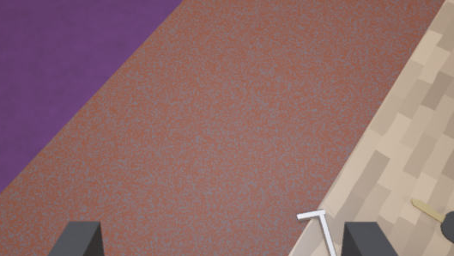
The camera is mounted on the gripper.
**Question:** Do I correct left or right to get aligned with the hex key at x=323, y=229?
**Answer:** right

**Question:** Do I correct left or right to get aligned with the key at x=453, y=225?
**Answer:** right

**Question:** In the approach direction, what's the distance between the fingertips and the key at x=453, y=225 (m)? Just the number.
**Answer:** 0.138

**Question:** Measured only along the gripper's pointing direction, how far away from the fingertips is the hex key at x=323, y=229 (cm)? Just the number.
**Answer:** 14.0

